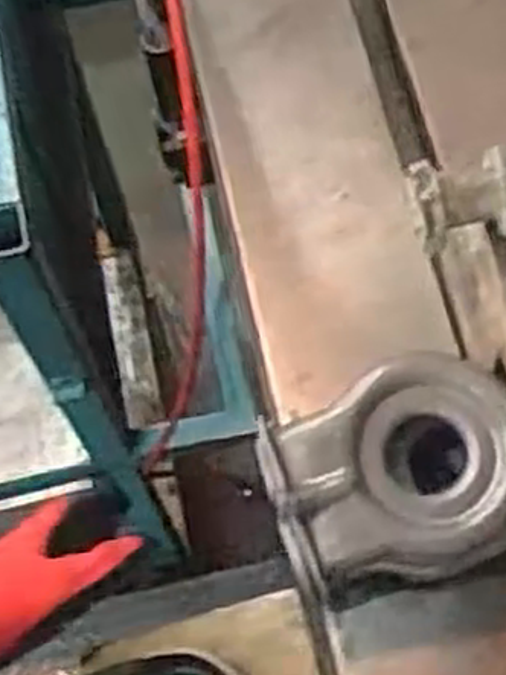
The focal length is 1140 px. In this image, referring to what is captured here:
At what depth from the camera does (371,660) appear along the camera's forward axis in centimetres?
58.4

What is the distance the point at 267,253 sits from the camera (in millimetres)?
702

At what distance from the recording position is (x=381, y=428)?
21.08 inches

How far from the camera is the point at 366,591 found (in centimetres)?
59.3

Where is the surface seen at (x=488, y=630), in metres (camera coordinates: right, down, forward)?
(0.122, 0.152, 0.582)

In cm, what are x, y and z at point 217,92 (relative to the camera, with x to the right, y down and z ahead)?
(-2.3, -16.1, 75.4)

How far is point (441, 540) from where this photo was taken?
0.523m

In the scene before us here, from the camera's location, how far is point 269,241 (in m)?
0.704

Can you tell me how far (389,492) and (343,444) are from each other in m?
0.032

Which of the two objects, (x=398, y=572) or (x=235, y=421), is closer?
(x=398, y=572)

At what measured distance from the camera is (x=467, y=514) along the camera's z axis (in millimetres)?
521

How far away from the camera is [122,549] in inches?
23.10

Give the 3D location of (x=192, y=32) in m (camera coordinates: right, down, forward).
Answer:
(-0.040, -0.204, 0.771)

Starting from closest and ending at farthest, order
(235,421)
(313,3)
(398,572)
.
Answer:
(398,572)
(313,3)
(235,421)

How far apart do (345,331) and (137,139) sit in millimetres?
1227

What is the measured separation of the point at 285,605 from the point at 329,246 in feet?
0.721

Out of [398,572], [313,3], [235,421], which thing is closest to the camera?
[398,572]

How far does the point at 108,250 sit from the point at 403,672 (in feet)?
3.805

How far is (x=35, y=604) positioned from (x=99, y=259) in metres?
1.142

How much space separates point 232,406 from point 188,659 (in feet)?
1.722

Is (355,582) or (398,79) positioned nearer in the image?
(355,582)

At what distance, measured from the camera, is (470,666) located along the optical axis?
577mm

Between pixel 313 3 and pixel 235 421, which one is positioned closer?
pixel 313 3
